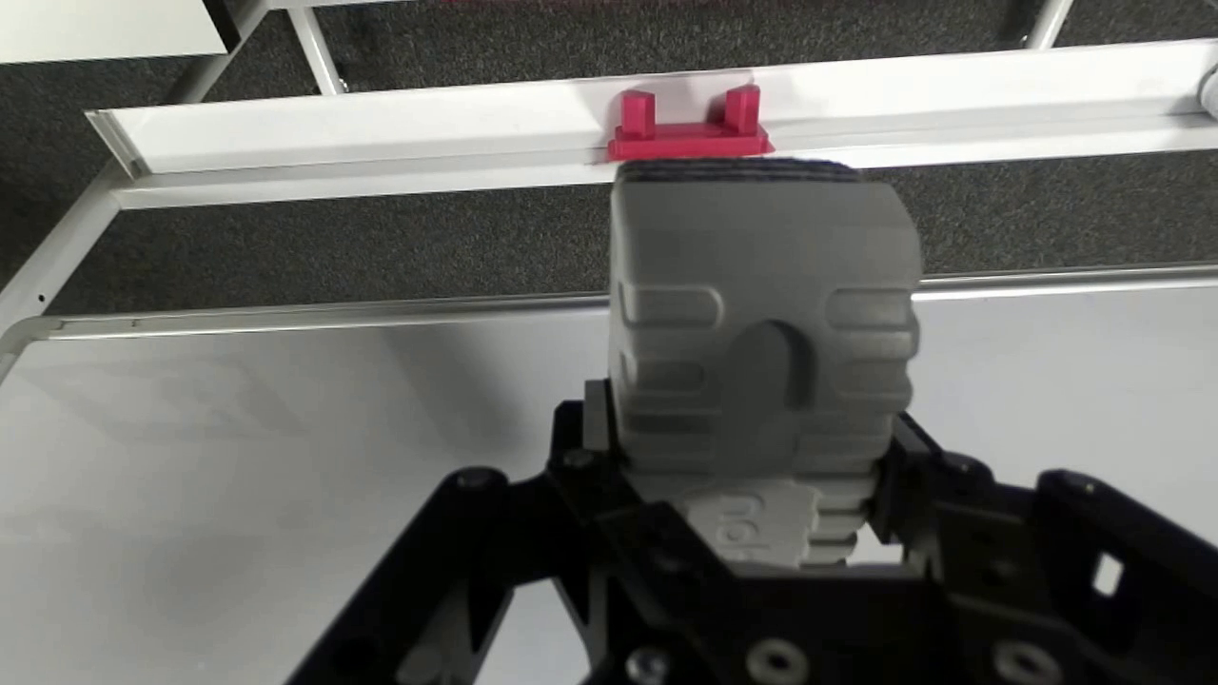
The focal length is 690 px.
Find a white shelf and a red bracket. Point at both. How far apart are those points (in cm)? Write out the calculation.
White shelf: at (381, 128), depth ≈ 67.5 cm
Red bracket: at (690, 140), depth ≈ 65.6 cm
Offset in the image plane ≈ 30.0 cm
Depth offset = 67.5 − 65.6 = 1.9 cm
Straight-line distance = √(offset in the image plane² + depth offset²) = √(30.0² + 1.9²) = 30.1 cm
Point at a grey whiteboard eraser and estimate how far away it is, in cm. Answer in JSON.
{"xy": [761, 238], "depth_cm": 12.0}
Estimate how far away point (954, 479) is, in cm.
12.3
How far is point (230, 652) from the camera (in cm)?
37.5
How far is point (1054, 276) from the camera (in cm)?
52.8
